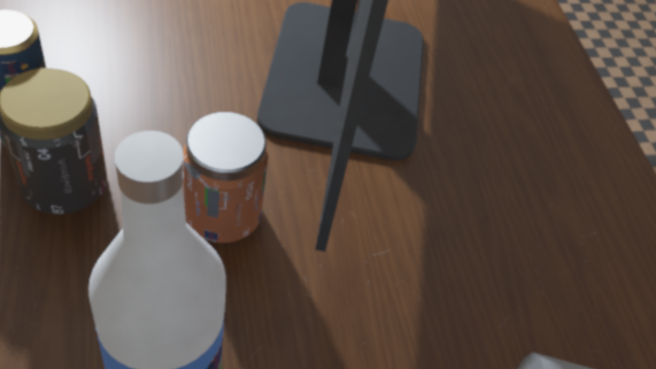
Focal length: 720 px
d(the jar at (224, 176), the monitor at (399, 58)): 0.332 m.
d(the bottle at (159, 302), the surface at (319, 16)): 0.548 m.
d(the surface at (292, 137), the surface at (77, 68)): 0.240 m.
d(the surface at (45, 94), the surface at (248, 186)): 0.178 m.
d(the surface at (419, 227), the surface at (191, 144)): 0.242 m.
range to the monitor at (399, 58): 0.837 m.
